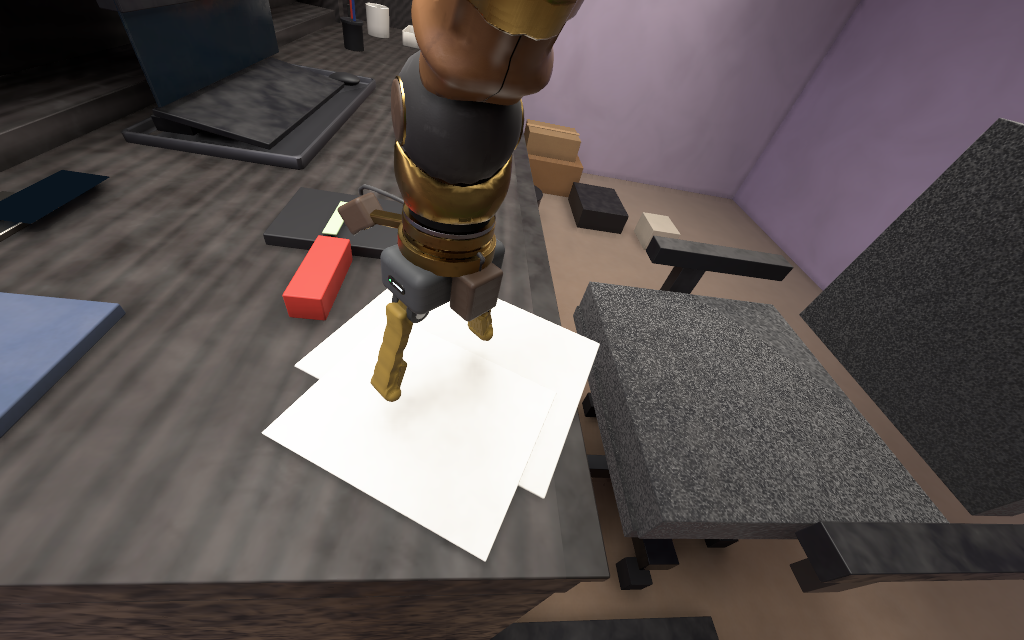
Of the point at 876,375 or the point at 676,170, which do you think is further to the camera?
the point at 676,170

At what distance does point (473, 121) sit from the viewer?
0.18 metres

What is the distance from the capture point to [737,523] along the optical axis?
58.4cm

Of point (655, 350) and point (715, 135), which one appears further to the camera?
point (715, 135)

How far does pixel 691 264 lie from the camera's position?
984 millimetres

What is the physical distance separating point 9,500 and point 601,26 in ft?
9.97

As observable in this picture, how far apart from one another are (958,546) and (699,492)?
31.8 cm

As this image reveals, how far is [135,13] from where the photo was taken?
0.55 meters

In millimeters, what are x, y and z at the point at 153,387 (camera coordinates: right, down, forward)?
(-326, 61, 335)

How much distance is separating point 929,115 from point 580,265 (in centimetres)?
194.5

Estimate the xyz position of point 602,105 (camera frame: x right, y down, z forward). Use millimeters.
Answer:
(657, -1557, 2673)

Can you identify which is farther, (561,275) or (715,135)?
(715,135)

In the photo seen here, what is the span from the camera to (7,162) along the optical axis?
0.51 m

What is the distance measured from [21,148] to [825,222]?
3.34 meters

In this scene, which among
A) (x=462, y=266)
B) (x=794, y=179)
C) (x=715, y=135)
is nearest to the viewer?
(x=462, y=266)

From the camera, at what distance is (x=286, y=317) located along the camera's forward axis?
1.377ft

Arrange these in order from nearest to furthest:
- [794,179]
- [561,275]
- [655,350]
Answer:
[655,350] → [561,275] → [794,179]

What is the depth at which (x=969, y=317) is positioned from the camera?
71.6cm

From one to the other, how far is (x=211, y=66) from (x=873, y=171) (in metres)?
3.07

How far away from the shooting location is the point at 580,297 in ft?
6.01

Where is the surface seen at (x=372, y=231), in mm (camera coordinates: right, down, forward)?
(-204, -129, 538)

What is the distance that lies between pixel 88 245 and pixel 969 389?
1.42 metres

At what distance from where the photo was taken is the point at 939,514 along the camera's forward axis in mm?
663
